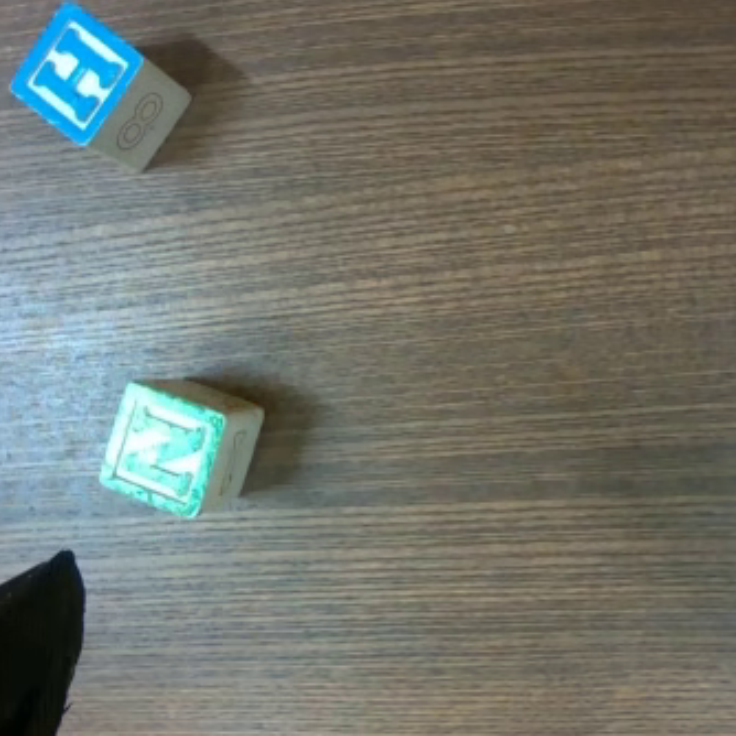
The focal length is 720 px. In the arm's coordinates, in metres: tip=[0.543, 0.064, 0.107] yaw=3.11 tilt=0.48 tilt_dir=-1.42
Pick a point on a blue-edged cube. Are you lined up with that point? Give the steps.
Blue-edged cube: pixel (89, 82)
Where the gripper would land: (465, 475)
Error right in the image ≈ -0.100 m
Error up in the image ≈ 0.108 m
Image right, in the arm's axes = (cos(yaw), sin(yaw)) = (cos(3.11), sin(3.11)) = (-1.000, 0.032)
Image up, in the arm's axes = (-sin(yaw), cos(yaw)) = (-0.032, -1.000)
Move = error right · image right + error up · image up = -0.100 · (-1.000, 0.032) + 0.108 · (-0.032, -1.000) = (0.097, -0.111) m
New position = tip + move = (0.543, 0.064) + (0.097, -0.111) = (0.640, -0.047) m
Distance to move = √(0.097² + (-0.111)²) = 0.147 m
Lined up (within 0.02 m)? 0.147 ≥ 0.02, so no
